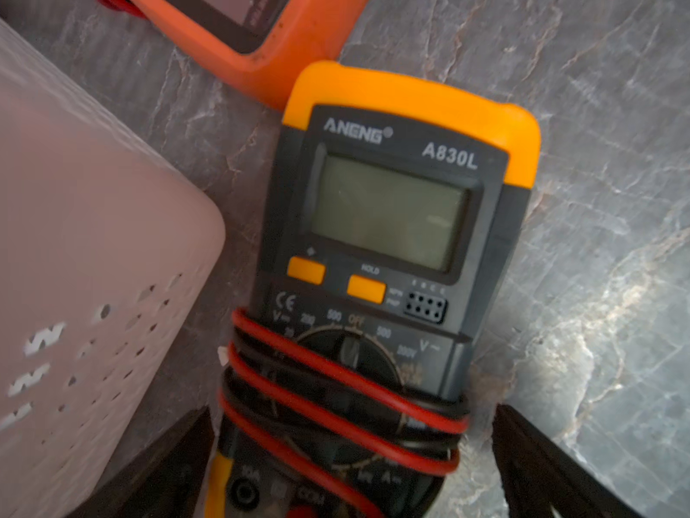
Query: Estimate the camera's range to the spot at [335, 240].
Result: 81 mm
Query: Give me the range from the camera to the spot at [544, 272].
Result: 99 mm
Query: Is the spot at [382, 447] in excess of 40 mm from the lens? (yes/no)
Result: Yes
